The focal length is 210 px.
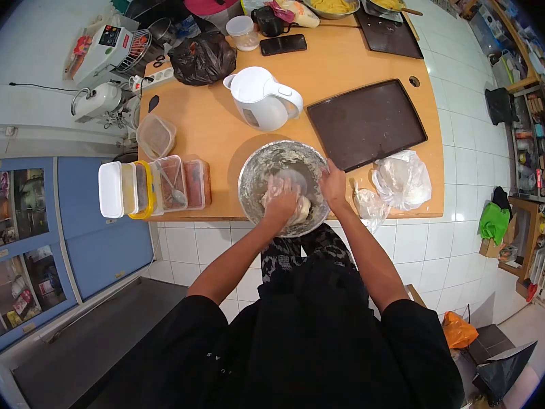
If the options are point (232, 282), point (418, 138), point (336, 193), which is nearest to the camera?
point (232, 282)

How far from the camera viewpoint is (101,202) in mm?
453

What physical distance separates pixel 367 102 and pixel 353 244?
48.4 cm

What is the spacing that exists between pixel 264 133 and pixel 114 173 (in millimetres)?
478

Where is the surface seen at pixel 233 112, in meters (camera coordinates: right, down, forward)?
(-0.133, -0.319, 0.668)

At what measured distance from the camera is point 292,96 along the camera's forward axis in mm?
441

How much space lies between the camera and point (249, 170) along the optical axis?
605mm

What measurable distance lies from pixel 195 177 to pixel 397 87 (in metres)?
0.773

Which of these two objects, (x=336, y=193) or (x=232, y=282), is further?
(x=336, y=193)

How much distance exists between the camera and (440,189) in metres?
0.573

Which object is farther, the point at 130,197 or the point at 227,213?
the point at 227,213

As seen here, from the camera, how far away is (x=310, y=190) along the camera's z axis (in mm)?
638

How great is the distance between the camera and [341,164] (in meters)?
0.645

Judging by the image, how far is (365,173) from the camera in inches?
24.29

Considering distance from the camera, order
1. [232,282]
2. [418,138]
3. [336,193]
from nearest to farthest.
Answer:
1. [232,282]
2. [336,193]
3. [418,138]

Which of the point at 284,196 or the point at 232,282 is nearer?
the point at 232,282

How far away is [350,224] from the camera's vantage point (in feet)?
1.473

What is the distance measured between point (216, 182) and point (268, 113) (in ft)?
0.936

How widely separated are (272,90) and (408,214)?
0.577m

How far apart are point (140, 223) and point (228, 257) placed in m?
1.279

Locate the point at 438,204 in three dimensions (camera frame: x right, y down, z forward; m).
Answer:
(0.602, -0.005, 0.584)

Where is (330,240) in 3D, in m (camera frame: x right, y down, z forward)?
(0.269, 0.167, 0.938)

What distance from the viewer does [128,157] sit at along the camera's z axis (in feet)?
3.458
